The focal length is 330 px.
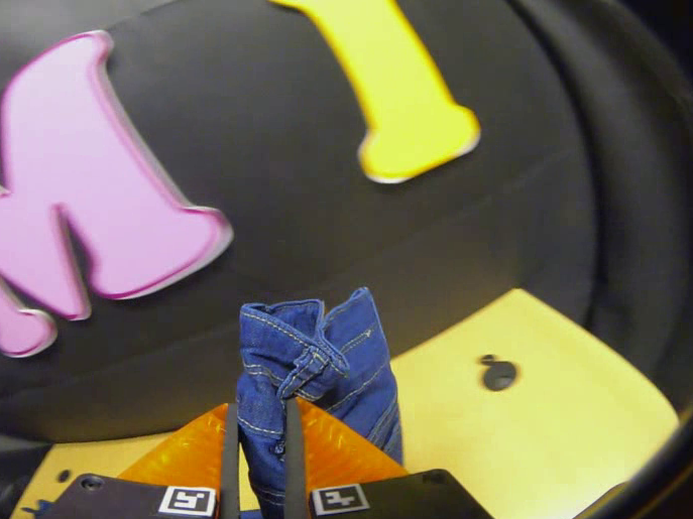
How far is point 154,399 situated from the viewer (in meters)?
0.362

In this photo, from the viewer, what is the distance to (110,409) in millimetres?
346

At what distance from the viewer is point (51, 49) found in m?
0.148

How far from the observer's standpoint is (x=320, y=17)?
0.230 meters

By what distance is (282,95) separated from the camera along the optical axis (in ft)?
0.839

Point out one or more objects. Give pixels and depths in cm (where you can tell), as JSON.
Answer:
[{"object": "jeans", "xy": [318, 361], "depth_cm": 11.8}, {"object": "bare tabletop", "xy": [565, 431]}]

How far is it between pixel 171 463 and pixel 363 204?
29.9 cm

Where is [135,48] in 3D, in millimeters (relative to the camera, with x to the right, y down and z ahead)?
(-172, -226, 187)

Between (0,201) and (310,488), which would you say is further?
(0,201)

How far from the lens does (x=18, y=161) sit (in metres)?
0.181

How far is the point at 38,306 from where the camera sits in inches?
9.61

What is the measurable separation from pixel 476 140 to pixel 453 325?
281 millimetres

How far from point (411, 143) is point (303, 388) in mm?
286

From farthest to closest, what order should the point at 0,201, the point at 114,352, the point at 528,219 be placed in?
1. the point at 528,219
2. the point at 114,352
3. the point at 0,201

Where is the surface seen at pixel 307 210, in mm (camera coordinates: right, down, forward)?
(-37, -55, 310)

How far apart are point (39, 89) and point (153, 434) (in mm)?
591

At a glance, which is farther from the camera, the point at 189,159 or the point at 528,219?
the point at 528,219

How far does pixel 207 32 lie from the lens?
20.6 cm
